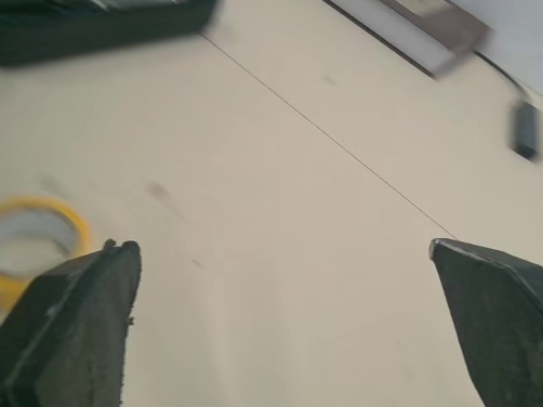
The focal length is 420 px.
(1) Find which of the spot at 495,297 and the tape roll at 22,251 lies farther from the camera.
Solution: the tape roll at 22,251
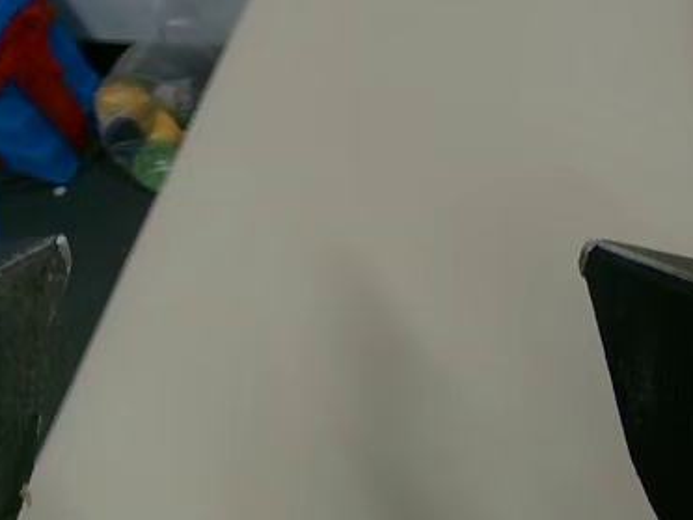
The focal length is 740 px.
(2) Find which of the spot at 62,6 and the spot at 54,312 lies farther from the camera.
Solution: the spot at 62,6
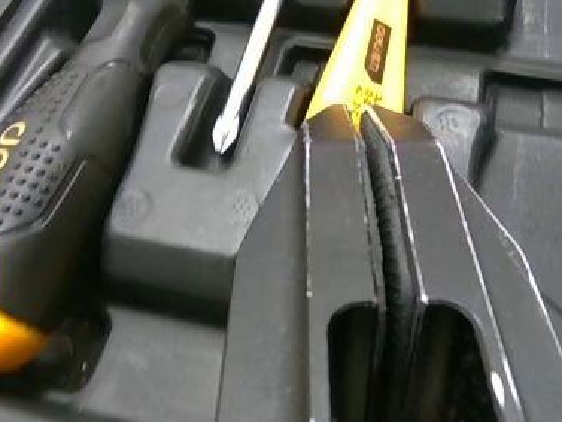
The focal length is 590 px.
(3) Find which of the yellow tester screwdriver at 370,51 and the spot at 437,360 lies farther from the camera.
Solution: the yellow tester screwdriver at 370,51
